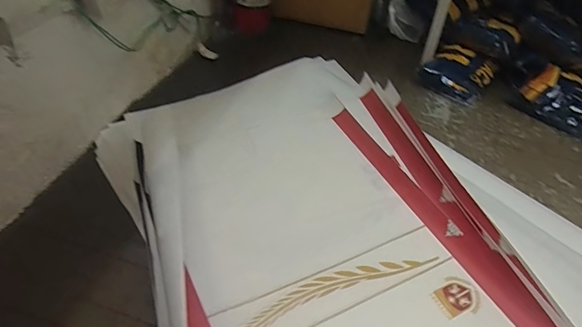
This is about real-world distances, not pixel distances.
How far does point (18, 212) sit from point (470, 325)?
0.893 m

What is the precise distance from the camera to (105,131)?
0.976m

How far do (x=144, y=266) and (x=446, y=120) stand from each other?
838 mm

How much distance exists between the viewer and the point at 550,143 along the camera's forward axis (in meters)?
0.996

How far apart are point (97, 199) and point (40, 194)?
12.2cm

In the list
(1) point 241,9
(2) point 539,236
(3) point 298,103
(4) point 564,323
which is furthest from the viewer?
(1) point 241,9

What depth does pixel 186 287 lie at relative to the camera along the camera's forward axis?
22.11 inches

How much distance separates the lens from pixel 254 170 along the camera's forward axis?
0.852 meters

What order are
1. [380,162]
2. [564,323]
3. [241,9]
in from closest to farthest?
[564,323] → [380,162] → [241,9]

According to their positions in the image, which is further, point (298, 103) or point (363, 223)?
point (298, 103)

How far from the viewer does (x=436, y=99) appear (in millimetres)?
1116

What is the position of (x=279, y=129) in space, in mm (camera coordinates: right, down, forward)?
(-28, -84, 950)

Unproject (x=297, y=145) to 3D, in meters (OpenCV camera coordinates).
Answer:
(0.015, -0.043, 0.921)

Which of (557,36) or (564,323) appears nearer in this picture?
(564,323)

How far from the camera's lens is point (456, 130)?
102.4 centimetres

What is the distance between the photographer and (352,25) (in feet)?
4.419

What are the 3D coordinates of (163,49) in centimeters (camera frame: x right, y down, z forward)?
(-36.5, -32.6, 113.2)

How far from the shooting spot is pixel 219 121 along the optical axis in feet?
3.208

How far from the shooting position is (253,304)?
0.643 meters

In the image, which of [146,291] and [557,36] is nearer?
[146,291]

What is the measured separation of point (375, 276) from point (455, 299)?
5.64 inches

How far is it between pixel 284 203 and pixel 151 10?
60.7 cm

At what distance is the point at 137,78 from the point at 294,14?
0.598 metres
